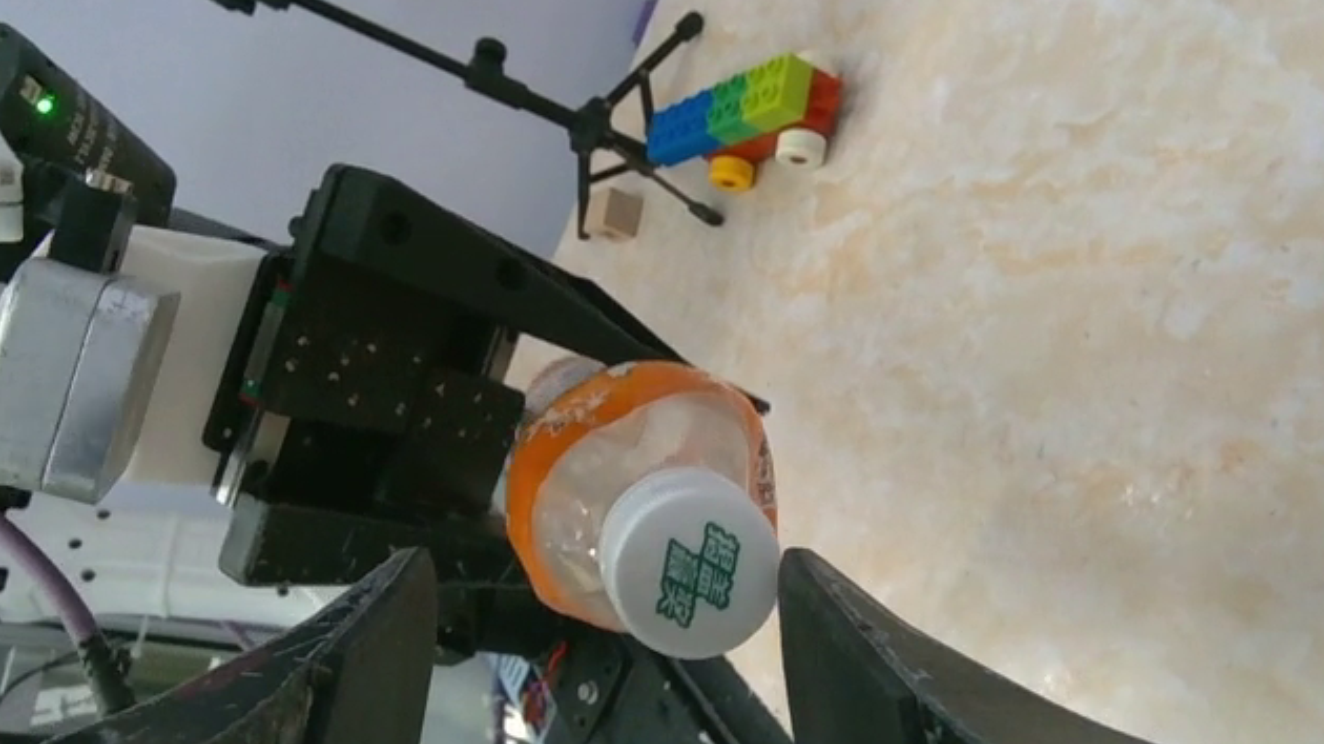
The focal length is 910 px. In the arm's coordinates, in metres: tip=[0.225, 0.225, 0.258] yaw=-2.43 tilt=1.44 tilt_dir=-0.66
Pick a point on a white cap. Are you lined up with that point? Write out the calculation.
White cap: pixel (690, 547)
Going straight down, the gripper lands at: (616, 564)
Offset right in the picture ≈ 0.010 m
Offset up in the picture ≈ 0.002 m
Picture right, in the arm's axes = (cos(yaw), sin(yaw)) = (cos(-2.43), sin(-2.43)) = (-0.757, -0.653)
Picture up, in the arm's axes = (-sin(yaw), cos(yaw)) = (0.653, -0.757)
Move = offset right × picture right + offset up × picture up = 0.010 × (-0.757, -0.653) + 0.002 × (0.653, -0.757) = (-0.006, -0.008) m
New position = tip + move = (0.225, 0.225) + (-0.006, -0.008) = (0.219, 0.217) m
Length of the move = √((-0.006)² + (-0.008)²) = 0.010 m
Lined up (within 0.02 m)? 0.010 < 0.02, so yes
